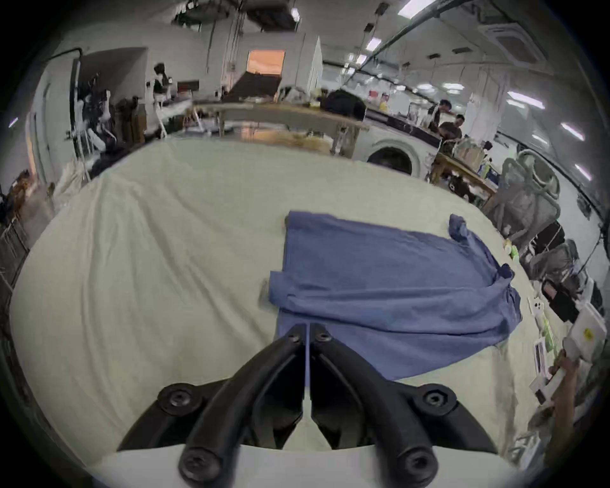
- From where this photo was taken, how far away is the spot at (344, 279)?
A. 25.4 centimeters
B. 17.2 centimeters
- A.
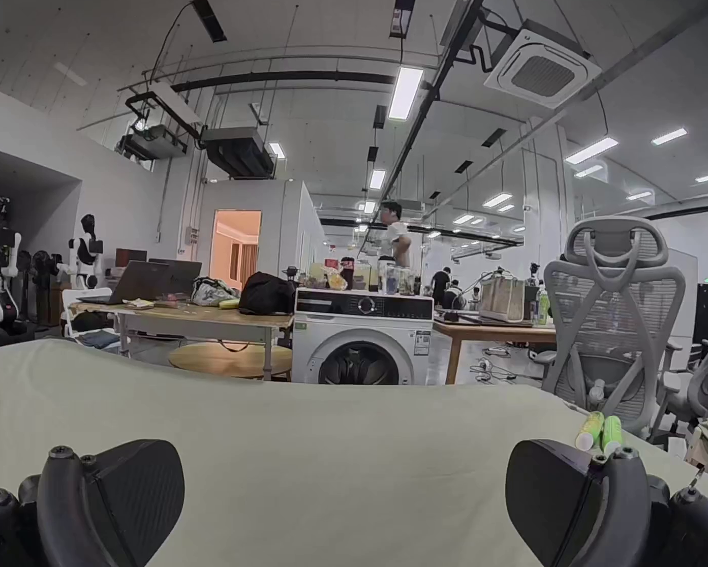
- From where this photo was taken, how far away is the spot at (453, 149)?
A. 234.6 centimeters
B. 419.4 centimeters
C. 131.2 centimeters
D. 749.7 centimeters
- D.
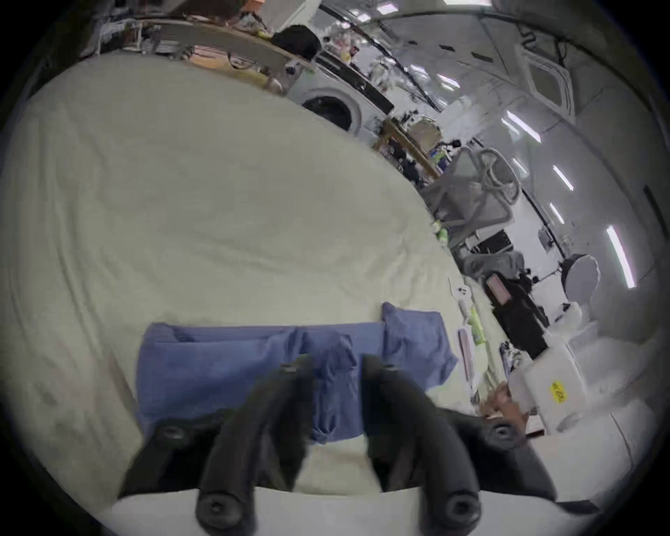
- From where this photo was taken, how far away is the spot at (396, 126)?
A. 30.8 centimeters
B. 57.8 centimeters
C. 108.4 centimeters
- C.
